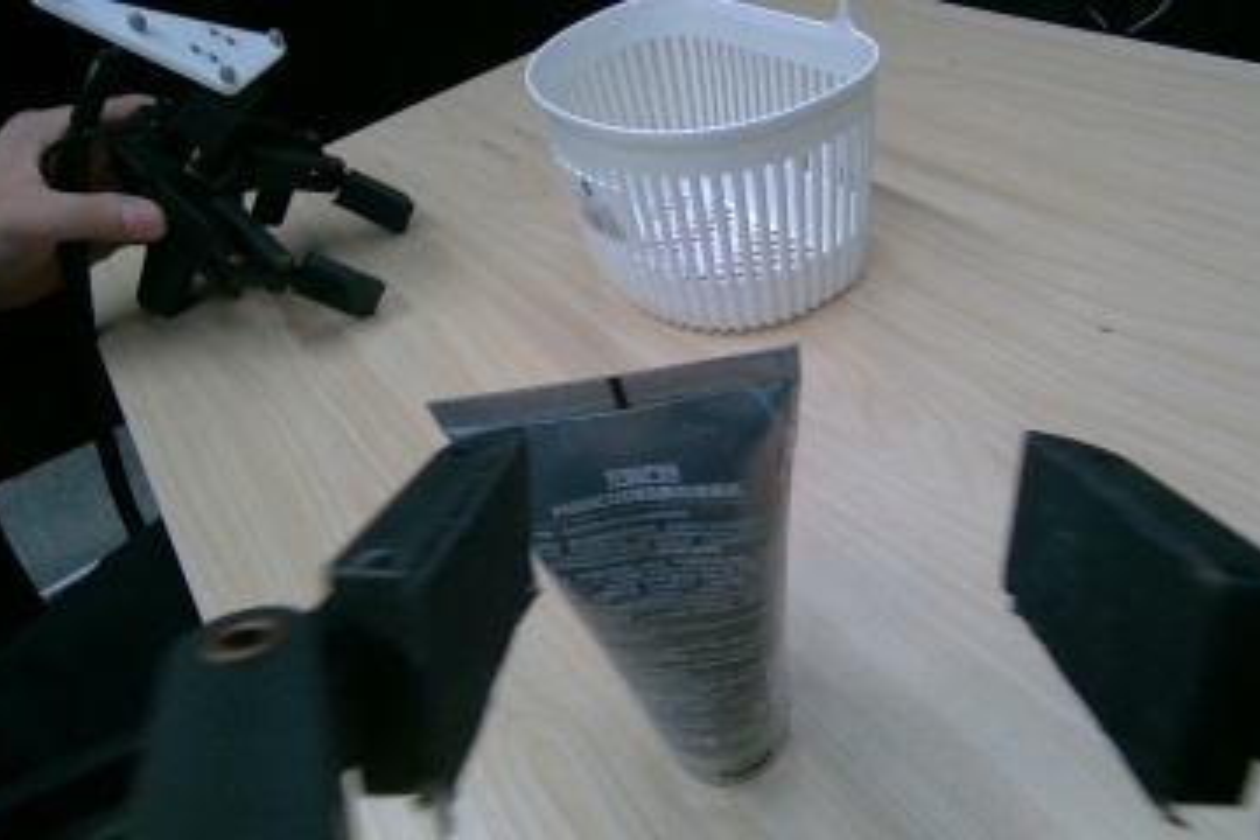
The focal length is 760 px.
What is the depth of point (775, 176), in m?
0.286
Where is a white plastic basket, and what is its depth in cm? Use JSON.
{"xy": [705, 96], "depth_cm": 39.7}
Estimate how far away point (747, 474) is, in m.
0.134
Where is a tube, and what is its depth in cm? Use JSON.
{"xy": [663, 442], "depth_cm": 12.8}
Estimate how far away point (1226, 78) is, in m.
0.432
